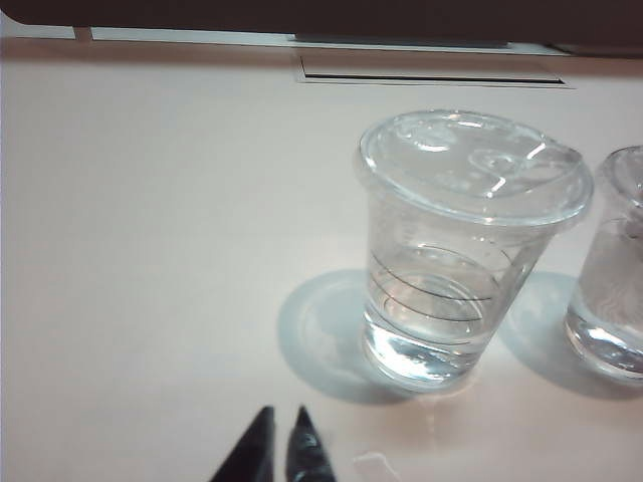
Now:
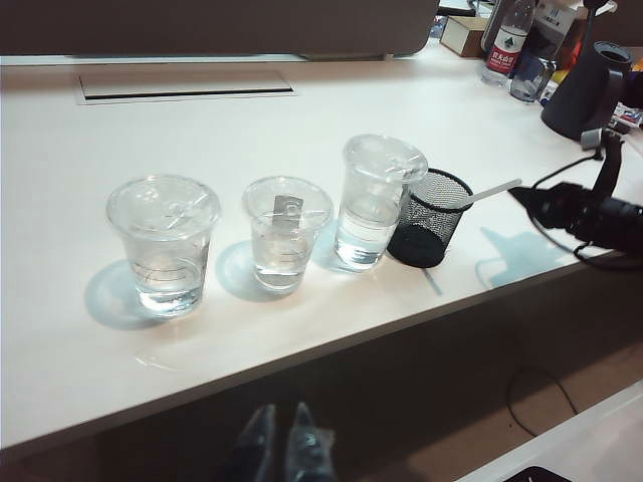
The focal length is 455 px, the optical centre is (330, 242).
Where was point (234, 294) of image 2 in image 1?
[533, 368]
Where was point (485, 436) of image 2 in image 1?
out of view
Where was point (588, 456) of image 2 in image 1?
out of view
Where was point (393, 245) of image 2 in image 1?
out of view
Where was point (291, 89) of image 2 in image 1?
[561, 81]
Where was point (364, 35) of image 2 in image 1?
out of view
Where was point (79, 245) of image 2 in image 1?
[280, 240]
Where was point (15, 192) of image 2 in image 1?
[211, 163]
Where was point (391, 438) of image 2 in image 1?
out of view
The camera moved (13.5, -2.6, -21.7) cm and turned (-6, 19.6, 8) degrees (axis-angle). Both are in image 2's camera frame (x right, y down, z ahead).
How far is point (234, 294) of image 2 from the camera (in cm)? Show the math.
Same point in image 1: (533, 368)
Lens distortion: small
Corrected for the turn = (533, 368) rotated by (6, -19.6, -8) degrees = (374, 293)
Disparity in x = 374 − 234 = 140 px
Pixels from centre = 374 − 330 = 44 px
Depth = (focal length × move right − pixels from centre × move ahead) / disparity = (455 × 13.5 − 44 × (-21.7)) / 140 = (6142.5 − (-954.8)) / 140 = 7097.3 / 140 = 50.7 cm
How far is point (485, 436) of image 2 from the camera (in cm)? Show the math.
Same point in image 1: out of view, so can't triangulate
Estimated depth ≈ 124.3 cm
